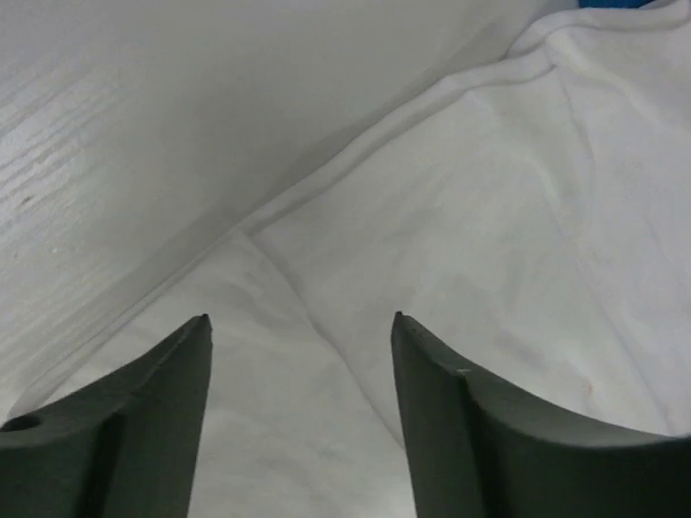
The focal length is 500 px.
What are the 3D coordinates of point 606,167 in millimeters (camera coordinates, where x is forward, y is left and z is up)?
(236, -119, 42)

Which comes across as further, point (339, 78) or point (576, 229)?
point (576, 229)

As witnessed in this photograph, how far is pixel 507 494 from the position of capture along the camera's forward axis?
0.216 ft

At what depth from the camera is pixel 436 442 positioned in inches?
3.95

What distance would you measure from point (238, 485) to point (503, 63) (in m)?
0.200

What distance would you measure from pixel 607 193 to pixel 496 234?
6.3 centimetres

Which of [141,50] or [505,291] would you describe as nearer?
[141,50]

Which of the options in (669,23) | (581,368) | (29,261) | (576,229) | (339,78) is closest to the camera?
(29,261)

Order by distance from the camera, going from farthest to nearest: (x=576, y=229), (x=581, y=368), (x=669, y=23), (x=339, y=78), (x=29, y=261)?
1. (x=581, y=368)
2. (x=576, y=229)
3. (x=669, y=23)
4. (x=339, y=78)
5. (x=29, y=261)

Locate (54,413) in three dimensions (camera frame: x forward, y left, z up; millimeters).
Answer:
(75, 46, -24)

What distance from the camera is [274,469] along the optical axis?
20.0cm

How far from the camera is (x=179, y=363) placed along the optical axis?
0.106m

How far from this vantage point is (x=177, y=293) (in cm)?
17.1

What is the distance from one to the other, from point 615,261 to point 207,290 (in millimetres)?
196

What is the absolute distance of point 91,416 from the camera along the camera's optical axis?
2.89 inches

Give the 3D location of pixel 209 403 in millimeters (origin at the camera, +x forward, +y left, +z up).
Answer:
(184, 52, -55)

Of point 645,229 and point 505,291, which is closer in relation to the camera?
point 505,291

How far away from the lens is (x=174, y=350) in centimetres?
10.7

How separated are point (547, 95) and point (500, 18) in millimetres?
38

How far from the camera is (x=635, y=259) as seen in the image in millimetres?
256

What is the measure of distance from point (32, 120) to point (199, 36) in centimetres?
5.8

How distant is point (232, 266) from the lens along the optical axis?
0.177 metres

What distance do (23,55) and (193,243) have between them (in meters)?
0.075
